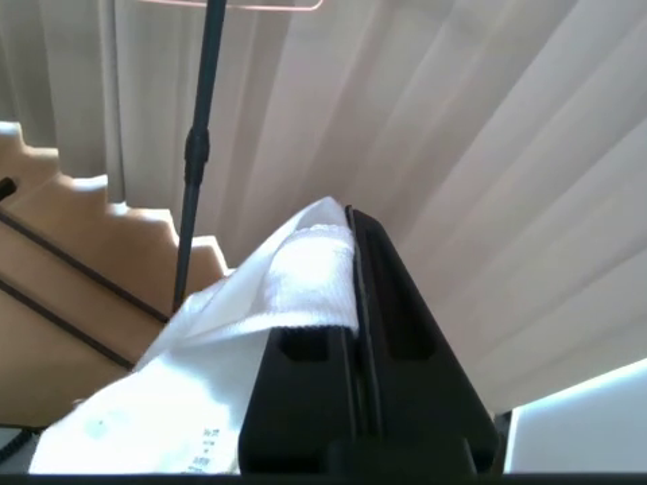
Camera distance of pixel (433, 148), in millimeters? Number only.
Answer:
893
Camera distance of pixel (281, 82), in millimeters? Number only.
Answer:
914
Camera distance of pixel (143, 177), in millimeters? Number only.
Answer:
1310
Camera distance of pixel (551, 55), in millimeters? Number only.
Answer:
685
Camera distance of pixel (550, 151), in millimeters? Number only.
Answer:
784
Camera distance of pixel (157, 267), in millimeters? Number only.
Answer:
1358
